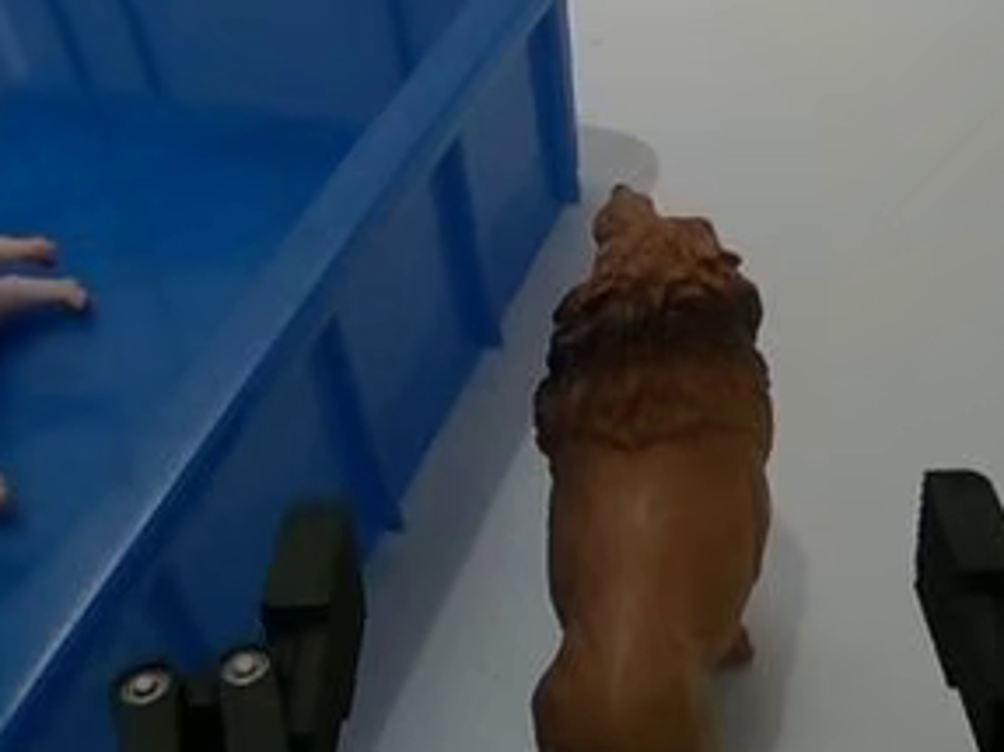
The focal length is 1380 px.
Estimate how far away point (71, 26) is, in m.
0.344
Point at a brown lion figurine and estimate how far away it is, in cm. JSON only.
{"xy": [655, 428], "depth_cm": 18.6}
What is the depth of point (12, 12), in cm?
34.7
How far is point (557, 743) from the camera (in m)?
0.164
